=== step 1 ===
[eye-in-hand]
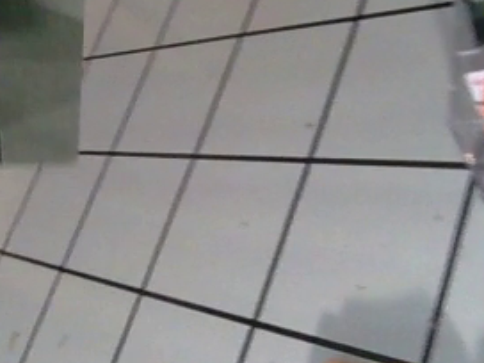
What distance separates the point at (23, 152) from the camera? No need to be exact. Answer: I'd estimate 168 millimetres.
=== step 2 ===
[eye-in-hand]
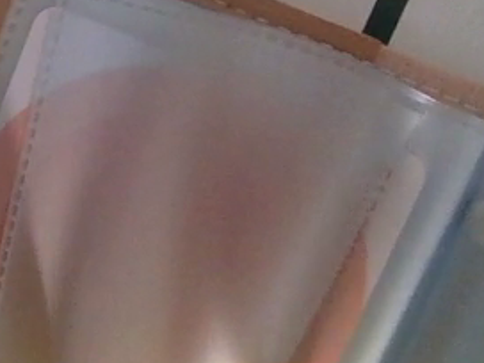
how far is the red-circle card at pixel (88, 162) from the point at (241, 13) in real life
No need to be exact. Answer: Estimated: 30 millimetres.
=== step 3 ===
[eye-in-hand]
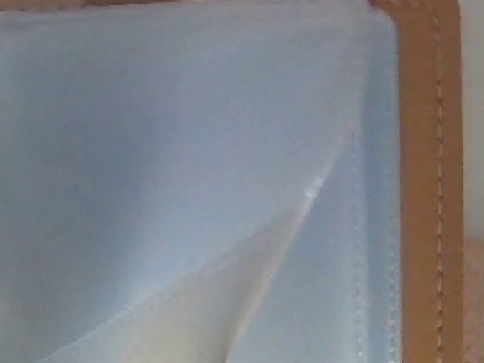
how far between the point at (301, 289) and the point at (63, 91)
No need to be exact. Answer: Best guess: 49 millimetres.
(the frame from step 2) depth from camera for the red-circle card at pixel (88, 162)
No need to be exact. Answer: That's 98 millimetres.
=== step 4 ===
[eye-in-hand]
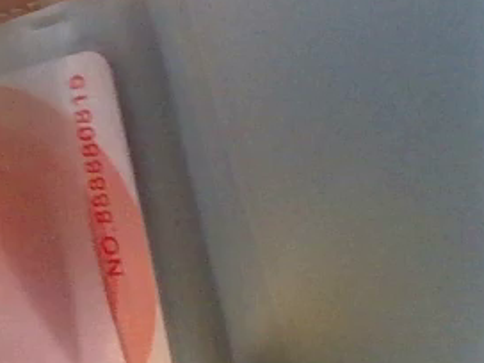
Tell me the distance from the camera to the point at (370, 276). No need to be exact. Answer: Looks like 88 millimetres.
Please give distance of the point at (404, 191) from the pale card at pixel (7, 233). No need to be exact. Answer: They're about 55 millimetres apart.
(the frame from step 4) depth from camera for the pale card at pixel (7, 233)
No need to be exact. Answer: The depth is 99 millimetres.
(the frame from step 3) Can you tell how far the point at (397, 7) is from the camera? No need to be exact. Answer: Around 114 millimetres.
